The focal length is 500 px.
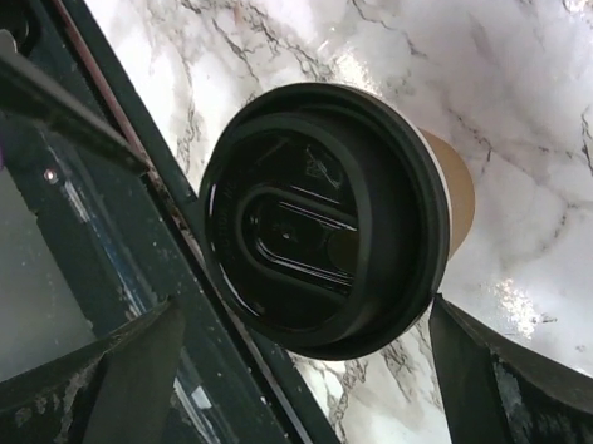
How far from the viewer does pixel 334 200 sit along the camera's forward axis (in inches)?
5.57

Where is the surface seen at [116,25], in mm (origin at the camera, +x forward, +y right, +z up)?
(337, -118, 129)

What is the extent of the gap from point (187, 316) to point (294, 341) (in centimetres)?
20.0

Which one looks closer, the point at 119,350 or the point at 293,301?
the point at 119,350

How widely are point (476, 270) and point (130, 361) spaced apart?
0.169m

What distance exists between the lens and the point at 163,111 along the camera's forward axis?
1.060ft

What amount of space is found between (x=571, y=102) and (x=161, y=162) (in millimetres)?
246

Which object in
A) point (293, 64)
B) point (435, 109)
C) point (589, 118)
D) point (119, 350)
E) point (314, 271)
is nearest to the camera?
point (119, 350)

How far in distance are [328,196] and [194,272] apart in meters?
0.209

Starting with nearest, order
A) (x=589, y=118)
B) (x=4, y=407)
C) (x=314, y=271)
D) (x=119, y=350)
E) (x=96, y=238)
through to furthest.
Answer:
(x=4, y=407) → (x=119, y=350) → (x=314, y=271) → (x=589, y=118) → (x=96, y=238)

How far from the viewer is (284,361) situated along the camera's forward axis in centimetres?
29.9

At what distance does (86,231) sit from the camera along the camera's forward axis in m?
0.382

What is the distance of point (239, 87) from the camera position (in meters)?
0.288

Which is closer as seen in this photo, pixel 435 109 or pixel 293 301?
pixel 293 301

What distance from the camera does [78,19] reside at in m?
0.358

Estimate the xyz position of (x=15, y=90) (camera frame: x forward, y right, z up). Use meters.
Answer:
(0.108, -0.059, 0.028)

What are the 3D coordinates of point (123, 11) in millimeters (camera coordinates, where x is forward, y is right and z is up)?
(331, -111, 136)

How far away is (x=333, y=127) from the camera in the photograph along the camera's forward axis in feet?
0.457

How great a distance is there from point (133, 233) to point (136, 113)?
0.272ft

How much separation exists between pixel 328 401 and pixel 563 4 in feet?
0.753

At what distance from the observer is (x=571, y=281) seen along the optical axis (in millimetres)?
205

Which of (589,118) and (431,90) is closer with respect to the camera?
(589,118)

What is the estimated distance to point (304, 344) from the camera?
152 mm
